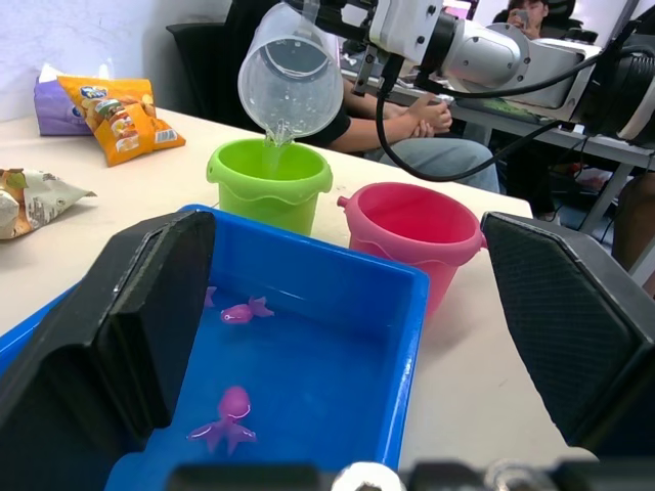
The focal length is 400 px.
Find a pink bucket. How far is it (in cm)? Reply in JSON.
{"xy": [407, 224], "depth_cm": 38.2}
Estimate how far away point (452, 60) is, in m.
0.313
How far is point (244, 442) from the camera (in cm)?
21.9
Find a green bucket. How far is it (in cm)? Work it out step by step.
Pixel: (278, 198)
Endpoints: (209, 161), (317, 194)
Size in the image = sqrt((317 - 209)^2 + (194 - 161)^2) = 113 px
Actual size ≈ 10.0 cm
Depth = focal length * actual size / size in the image = 400 * 10.0 / 113 = 35.4 cm
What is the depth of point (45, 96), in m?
0.545
